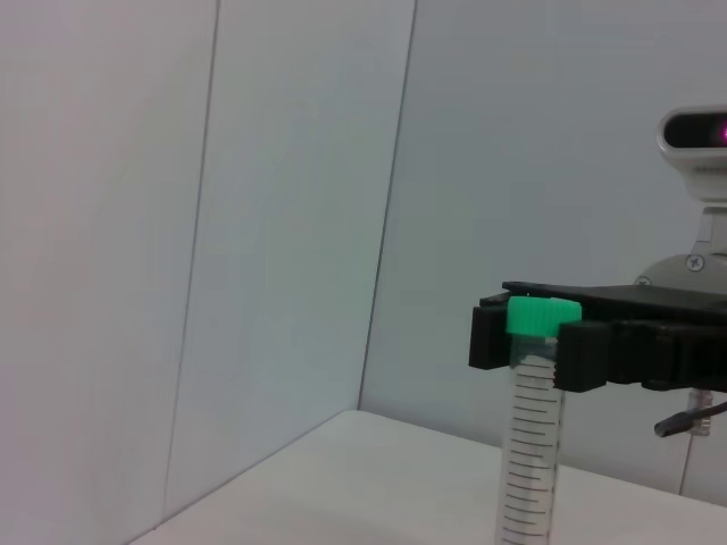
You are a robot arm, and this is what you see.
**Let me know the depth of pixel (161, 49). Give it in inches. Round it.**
18

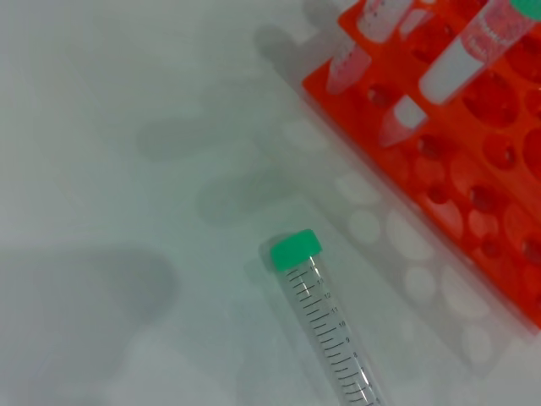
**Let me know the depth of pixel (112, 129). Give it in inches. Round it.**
9

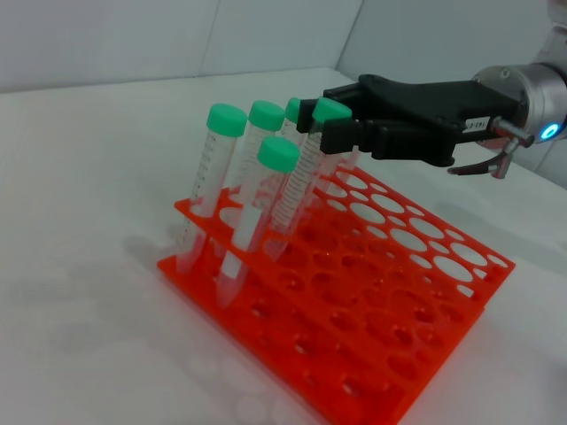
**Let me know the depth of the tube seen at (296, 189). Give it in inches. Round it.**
13

